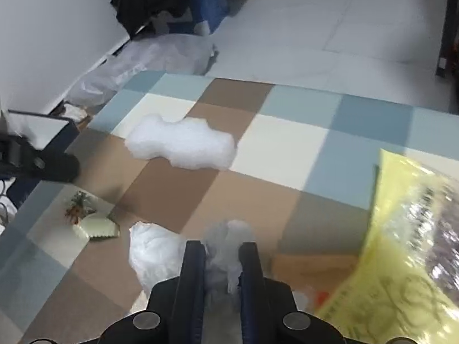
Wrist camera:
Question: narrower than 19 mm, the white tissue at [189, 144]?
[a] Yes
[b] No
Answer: [b]

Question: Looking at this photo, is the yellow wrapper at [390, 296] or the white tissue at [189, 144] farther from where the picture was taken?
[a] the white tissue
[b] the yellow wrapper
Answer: [a]

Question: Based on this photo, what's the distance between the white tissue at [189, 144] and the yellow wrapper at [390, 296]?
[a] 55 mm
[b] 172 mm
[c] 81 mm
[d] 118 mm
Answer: [b]

